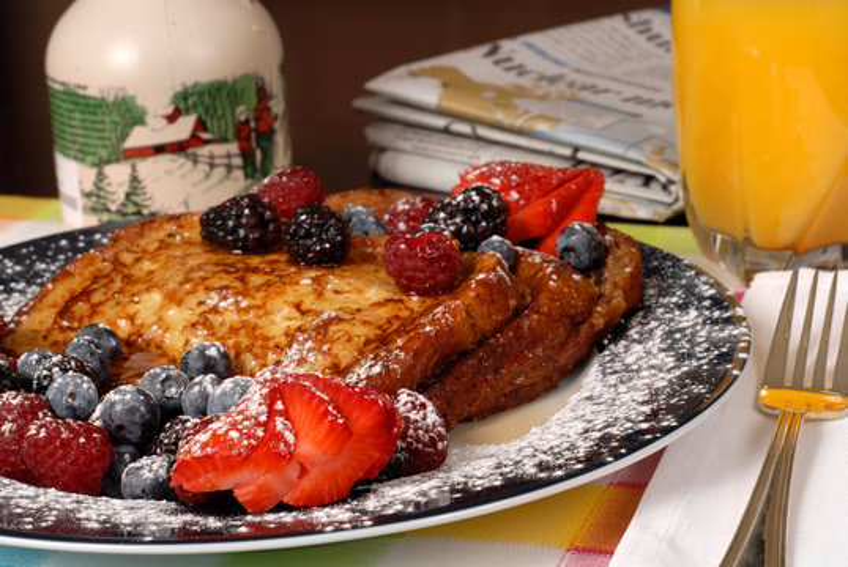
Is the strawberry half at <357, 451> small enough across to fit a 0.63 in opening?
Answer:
No.
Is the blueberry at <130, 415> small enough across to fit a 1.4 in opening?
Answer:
Yes.
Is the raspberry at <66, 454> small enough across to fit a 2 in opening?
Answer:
Yes.
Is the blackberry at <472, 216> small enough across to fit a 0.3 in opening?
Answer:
No.
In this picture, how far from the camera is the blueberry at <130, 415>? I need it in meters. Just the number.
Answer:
0.460
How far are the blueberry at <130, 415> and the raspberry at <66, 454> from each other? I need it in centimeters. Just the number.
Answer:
2.3
